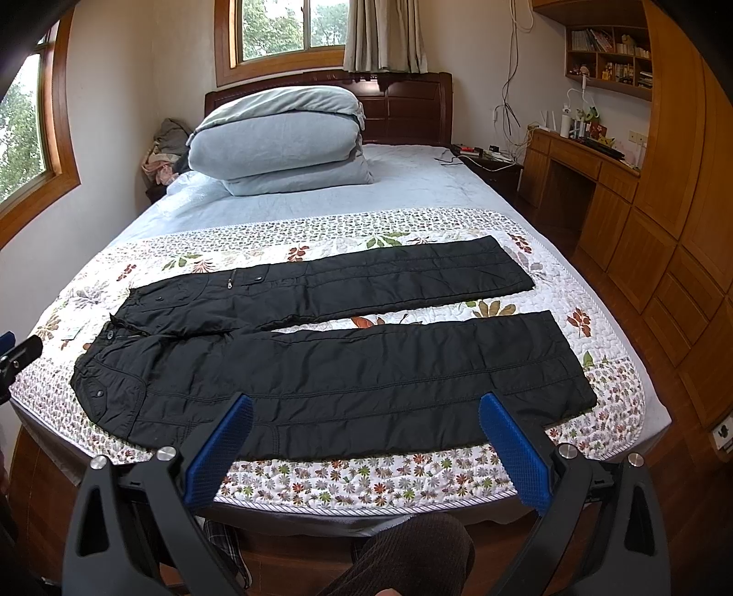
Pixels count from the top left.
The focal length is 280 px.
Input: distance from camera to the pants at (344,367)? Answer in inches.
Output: Around 15.5 in.
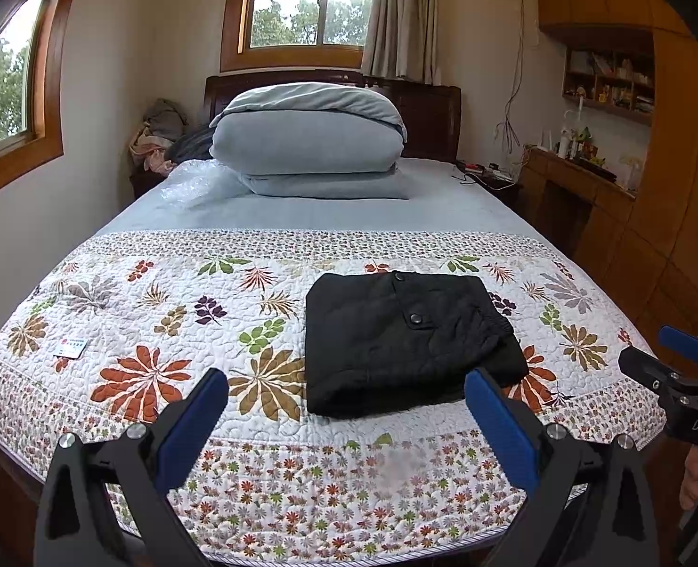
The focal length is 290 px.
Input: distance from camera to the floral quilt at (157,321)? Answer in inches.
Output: Around 17.9 in.
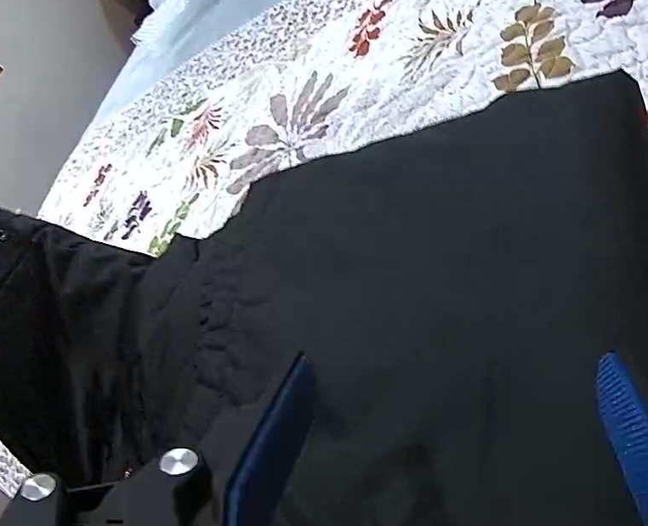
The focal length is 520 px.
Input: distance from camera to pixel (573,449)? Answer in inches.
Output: Around 5.3 in.
